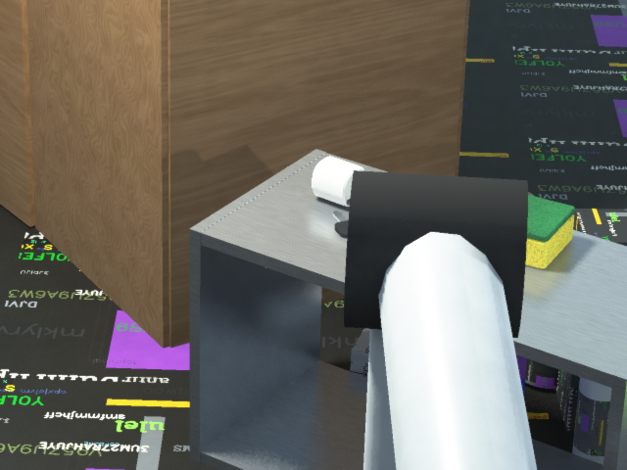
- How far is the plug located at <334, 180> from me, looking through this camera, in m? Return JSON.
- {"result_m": 1.87}
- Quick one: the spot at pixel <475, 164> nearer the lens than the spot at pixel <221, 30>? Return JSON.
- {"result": false}
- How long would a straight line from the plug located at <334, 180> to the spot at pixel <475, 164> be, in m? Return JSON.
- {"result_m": 0.68}
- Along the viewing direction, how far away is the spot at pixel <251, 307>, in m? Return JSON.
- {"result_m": 1.95}
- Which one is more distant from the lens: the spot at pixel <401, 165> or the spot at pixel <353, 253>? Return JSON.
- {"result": "spot at pixel <401, 165>"}
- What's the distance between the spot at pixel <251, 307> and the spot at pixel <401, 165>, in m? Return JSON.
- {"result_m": 0.32}
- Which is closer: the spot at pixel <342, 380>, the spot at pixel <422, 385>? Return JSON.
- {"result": "spot at pixel <422, 385>"}
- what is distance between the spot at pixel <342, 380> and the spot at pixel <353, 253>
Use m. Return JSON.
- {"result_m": 0.72}
